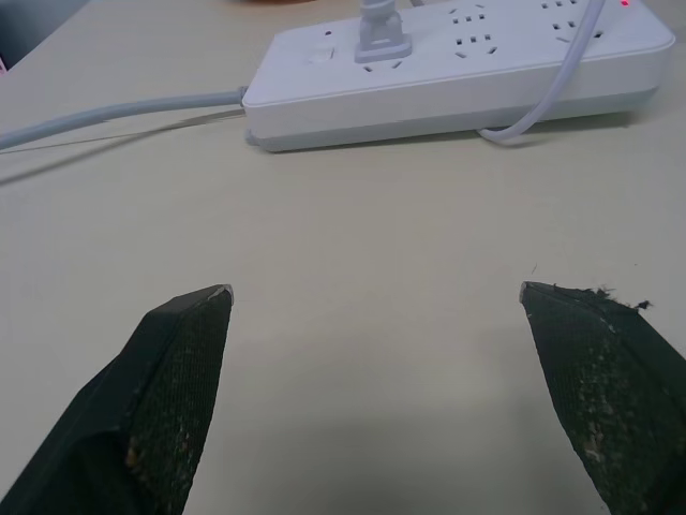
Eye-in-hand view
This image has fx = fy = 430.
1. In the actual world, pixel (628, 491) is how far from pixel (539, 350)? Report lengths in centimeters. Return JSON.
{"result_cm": 3.2}
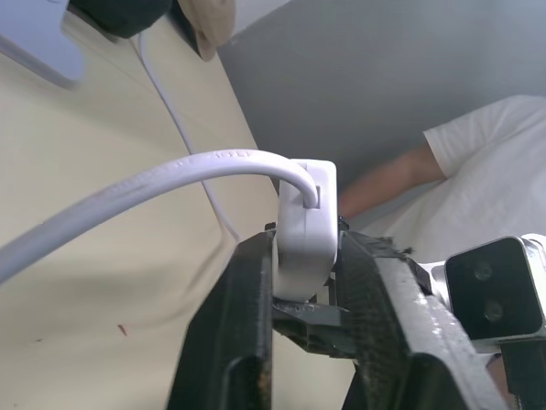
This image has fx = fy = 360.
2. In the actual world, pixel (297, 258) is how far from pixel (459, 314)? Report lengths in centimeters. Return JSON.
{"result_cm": 12.4}
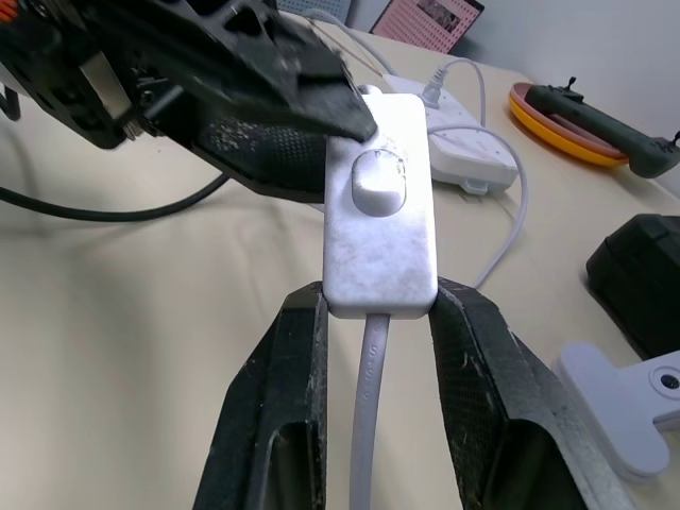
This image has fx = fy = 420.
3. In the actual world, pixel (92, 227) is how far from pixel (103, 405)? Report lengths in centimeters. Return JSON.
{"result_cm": 9.8}
